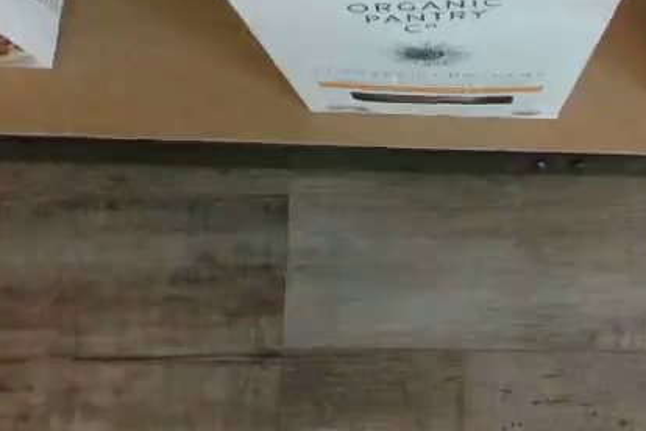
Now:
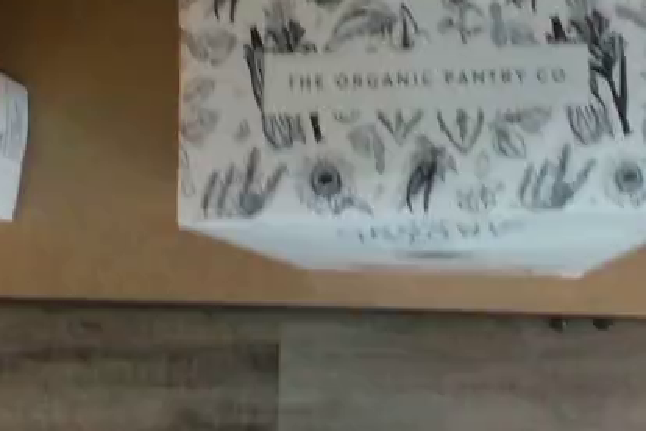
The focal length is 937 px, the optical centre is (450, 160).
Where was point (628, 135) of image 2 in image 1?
out of view
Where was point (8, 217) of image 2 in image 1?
[49, 67]
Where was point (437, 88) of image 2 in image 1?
out of view
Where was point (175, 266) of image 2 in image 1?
[198, 109]
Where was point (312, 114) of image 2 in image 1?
out of view
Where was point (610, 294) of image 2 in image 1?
[582, 133]
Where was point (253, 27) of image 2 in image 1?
out of view
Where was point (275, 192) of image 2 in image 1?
out of view
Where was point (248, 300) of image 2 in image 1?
[263, 139]
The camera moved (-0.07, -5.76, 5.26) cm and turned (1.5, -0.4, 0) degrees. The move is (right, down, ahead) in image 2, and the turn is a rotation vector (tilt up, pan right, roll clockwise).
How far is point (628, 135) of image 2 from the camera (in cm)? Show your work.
In image 1: out of view, so can't triangulate
Depth by eye ≈ 21.8 cm
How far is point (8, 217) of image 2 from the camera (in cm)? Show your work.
In image 1: (49, 67)
Lens distortion: small
Corrected for the turn = (49, 67) rotated by (-1.5, 0.4, 0) degrees = (58, 92)
Disparity in y = 92 − 217 = -125 px
Pixels from centre = 92 − 160 = -68 px
Depth = (focal length × move down − pixels from centre × move ahead) ÷ disparity = (937 × (-5.76) − (-68) × 5.26) ÷ (-125) = (-5397.12 − (-357.68)) ÷ (-125) = -5039.44 ÷ (-125) = 40.3 cm
